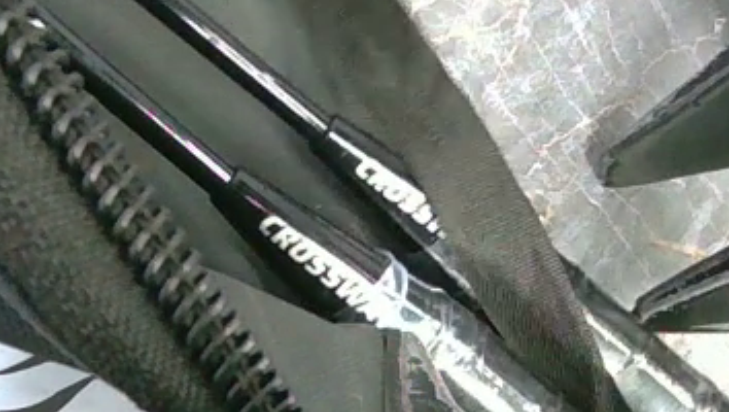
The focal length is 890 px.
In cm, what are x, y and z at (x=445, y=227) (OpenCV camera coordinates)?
(1.8, 0.5, 19.7)

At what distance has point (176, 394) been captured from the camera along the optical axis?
91 millimetres

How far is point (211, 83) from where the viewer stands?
19.7cm

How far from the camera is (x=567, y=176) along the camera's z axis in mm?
247

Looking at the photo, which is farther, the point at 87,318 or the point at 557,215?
the point at 557,215

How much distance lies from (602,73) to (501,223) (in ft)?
0.274

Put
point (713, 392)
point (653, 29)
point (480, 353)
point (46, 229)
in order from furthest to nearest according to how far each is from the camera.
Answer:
point (653, 29) → point (713, 392) → point (480, 353) → point (46, 229)

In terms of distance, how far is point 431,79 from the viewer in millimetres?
217

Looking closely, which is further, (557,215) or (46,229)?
(557,215)

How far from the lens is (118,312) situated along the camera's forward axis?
3.56 inches

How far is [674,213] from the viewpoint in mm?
263

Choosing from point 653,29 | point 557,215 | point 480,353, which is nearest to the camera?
point 480,353

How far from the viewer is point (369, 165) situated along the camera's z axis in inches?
7.79

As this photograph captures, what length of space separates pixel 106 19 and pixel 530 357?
4.52 inches

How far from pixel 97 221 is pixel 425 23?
0.520 feet

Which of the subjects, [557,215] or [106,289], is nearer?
[106,289]

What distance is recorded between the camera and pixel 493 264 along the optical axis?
0.195 metres

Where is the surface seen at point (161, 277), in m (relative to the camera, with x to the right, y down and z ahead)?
(-0.020, 0.007, 0.091)

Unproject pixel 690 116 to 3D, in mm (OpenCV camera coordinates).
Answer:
(83, -23, 225)

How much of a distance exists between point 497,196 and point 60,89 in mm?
128

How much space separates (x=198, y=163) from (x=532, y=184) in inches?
3.91

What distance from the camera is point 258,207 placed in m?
0.178

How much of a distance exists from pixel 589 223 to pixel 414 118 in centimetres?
6.8
